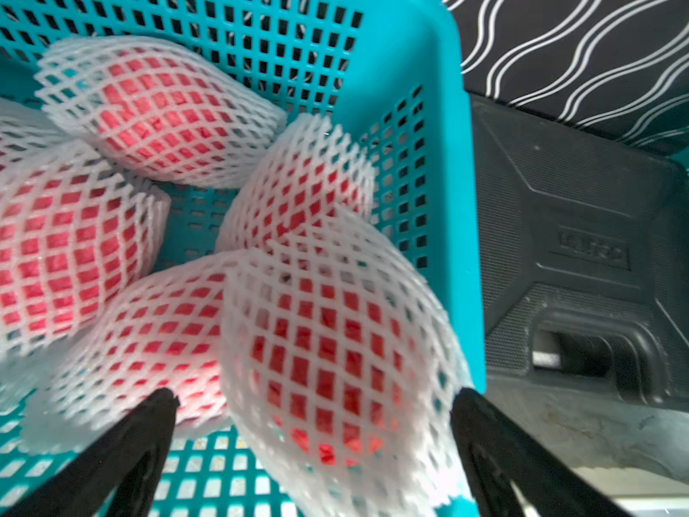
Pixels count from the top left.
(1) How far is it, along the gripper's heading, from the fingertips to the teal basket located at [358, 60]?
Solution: 147mm
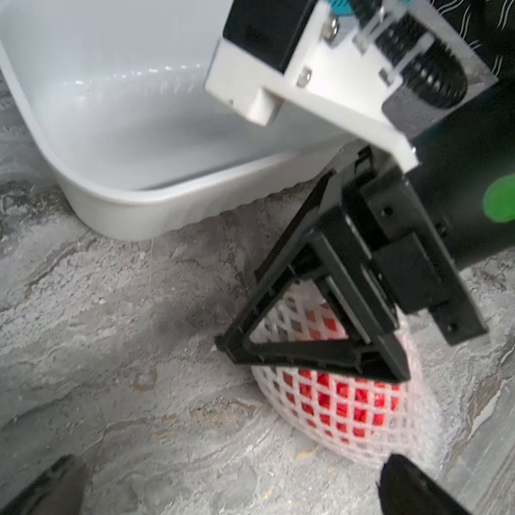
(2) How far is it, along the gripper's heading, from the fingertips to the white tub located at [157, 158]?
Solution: 211mm
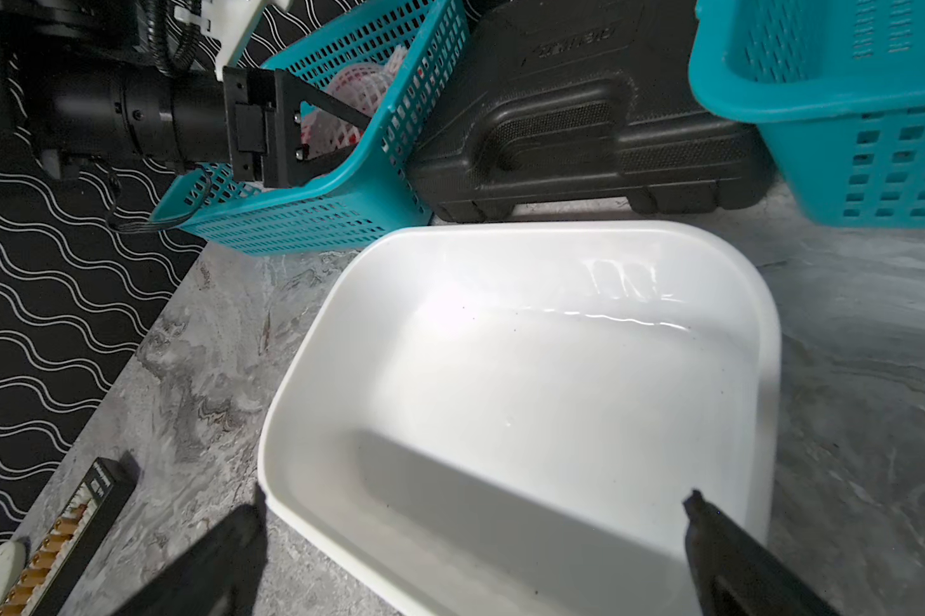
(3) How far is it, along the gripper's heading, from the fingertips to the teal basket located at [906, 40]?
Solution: 202mm
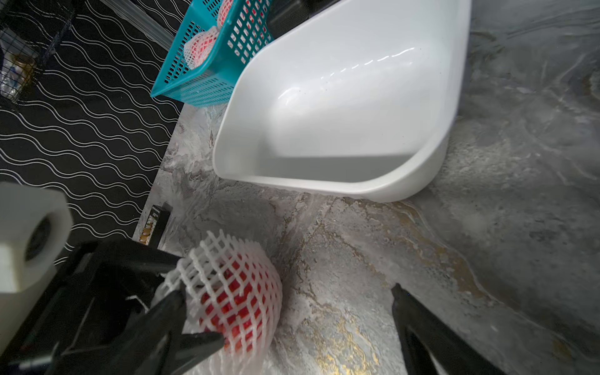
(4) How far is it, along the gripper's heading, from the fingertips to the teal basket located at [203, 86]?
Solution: 321mm
